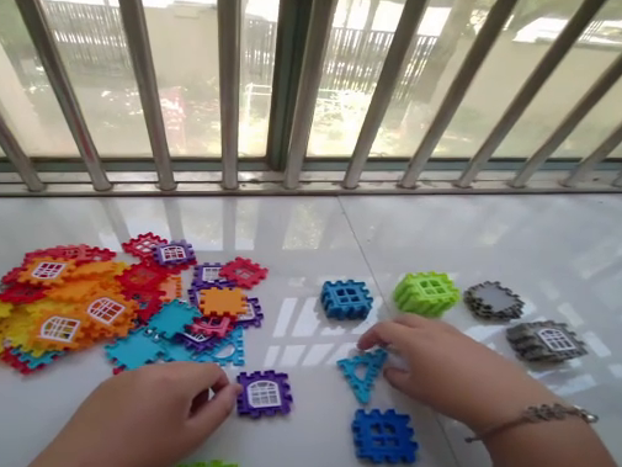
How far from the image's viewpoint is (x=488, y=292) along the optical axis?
490mm

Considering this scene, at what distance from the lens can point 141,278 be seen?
435mm

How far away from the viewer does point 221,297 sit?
0.420 m

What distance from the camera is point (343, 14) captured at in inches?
229.98

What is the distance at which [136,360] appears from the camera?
1.148 ft

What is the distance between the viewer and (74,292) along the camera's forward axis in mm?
371

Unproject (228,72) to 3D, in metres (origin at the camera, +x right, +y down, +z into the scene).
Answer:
(-0.101, -0.246, 0.465)

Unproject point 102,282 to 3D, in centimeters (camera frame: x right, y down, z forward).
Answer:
(-23.8, 7.4, 40.2)

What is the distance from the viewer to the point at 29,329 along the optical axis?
1.108ft

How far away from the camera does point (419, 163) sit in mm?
646

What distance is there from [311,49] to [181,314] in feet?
1.382

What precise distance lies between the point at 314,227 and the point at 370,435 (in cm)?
50.1

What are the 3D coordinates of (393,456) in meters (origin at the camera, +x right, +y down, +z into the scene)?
(0.069, 0.253, 0.315)

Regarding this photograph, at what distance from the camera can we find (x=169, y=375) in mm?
256
